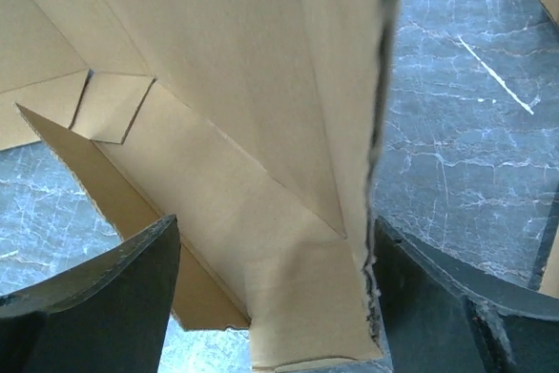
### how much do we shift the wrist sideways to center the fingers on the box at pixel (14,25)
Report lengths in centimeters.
17.9 centimeters left

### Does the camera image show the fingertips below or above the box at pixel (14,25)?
below

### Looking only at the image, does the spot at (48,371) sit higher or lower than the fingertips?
lower

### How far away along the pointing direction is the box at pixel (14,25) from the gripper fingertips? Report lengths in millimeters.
175 millimeters

